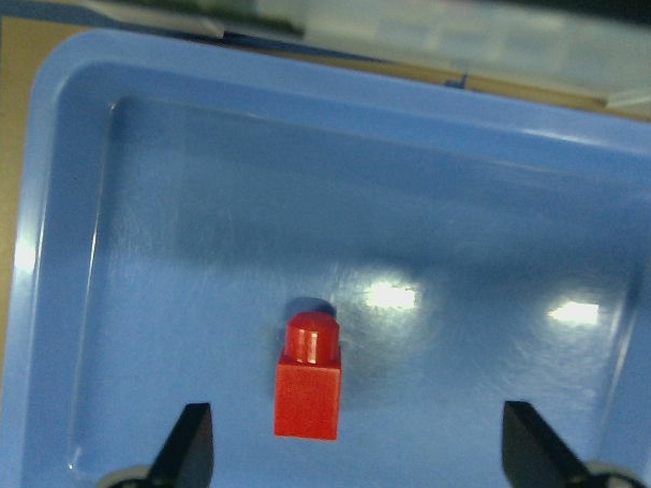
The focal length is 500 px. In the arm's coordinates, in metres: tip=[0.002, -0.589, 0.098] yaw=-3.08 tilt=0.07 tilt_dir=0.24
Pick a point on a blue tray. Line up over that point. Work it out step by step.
Blue tray: pixel (190, 240)
Going straight down, the gripper lands at: (358, 319)
Offset right in the image ≈ -0.088 m
Offset up in the image ≈ 0.041 m
Image right, in the arm's axes = (cos(yaw), sin(yaw)) = (cos(-3.08), sin(-3.08)) = (-0.998, -0.062)
Image up, in the arm's axes = (-sin(yaw), cos(yaw)) = (0.062, -0.998)
Move = offset right × image right + offset up × image up = -0.088 × (-0.998, -0.062) + 0.041 × (0.062, -0.998) = (0.090, -0.035) m
Target = tip + move = (0.002, -0.589) + (0.090, -0.035) = (0.092, -0.624) m
Distance to move = √(0.090² + (-0.035)²) = 0.097 m
Already lined up (within 0.02 m)? 0.097 ≥ 0.02, so no
